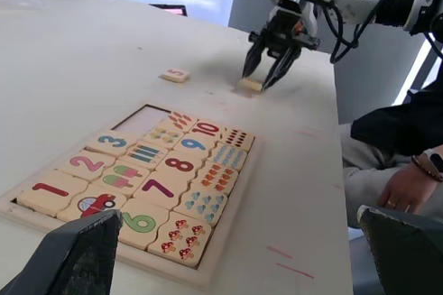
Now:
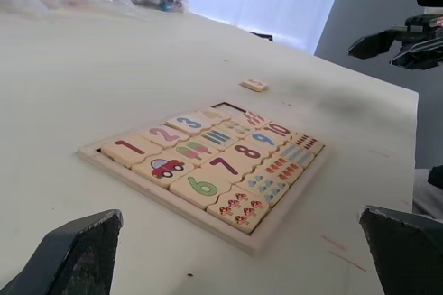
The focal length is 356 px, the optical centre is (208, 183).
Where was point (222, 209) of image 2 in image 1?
[164, 246]
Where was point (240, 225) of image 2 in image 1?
[185, 261]
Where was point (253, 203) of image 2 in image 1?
[194, 229]
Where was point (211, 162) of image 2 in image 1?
[143, 188]
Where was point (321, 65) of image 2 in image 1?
[237, 37]
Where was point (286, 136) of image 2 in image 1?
[216, 135]
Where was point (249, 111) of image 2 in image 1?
[174, 111]
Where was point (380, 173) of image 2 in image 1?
[310, 158]
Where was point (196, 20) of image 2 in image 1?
[100, 1]
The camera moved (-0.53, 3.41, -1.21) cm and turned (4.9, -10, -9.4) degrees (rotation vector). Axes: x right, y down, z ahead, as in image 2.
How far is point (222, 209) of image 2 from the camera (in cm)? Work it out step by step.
In image 1: (164, 246)
Lens distortion: small
Corrected for the turn = (164, 246) rotated by (-4.9, 10, 9.4) degrees = (214, 274)
Shift in y = 274 - 209 = 65 px
Pixels from centre = 274 - 183 = 91 px
Depth = (focal length × move down - pixels from centre × move ahead) / shift = (356 × 3.41 - 91 × (-1.21)) / 65 = (1213.96 - (-110.11)) / 65 = 1324.07 / 65 = 20.4 cm
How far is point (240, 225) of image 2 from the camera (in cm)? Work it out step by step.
In image 1: (185, 261)
Lens distortion: small
Corrected for the turn = (185, 261) rotated by (-4.9, 10, 9.4) degrees = (232, 294)
Shift in y = 294 - 225 = 69 px
Pixels from centre = 294 - 183 = 111 px
Depth = (focal length × move down - pixels from centre × move ahead) / shift = (356 × 3.41 - 111 × (-1.21)) / 69 = (1213.96 - (-134.31)) / 69 = 1348.27 / 69 = 19.5 cm
